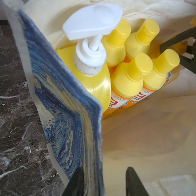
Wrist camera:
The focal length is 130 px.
How much left-right adjustment before the fingers are lined up with the big yellow pump bottle at [92, 76]?

Left 14 mm

how far ahead along the gripper direction is the big yellow pump bottle at [92, 76]

Approximately 90 mm

Determine the vertical component, in the gripper camera image, of the big yellow pump bottle at [92, 76]'s offset from the gripper's pointing line.

Up 38 mm

